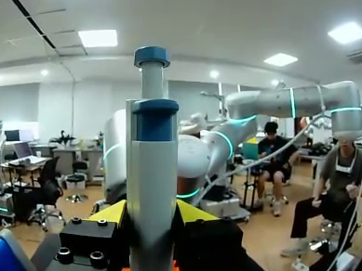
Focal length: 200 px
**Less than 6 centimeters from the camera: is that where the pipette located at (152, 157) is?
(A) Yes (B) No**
B

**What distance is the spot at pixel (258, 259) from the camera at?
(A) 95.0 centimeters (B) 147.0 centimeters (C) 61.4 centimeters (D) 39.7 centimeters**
B

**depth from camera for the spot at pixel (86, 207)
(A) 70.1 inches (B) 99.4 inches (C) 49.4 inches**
B

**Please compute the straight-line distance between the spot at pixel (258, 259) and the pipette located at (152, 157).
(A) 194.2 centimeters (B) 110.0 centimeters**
A

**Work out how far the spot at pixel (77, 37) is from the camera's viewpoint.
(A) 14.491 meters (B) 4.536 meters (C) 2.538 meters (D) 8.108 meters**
C

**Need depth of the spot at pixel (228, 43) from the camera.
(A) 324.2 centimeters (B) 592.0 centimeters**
A

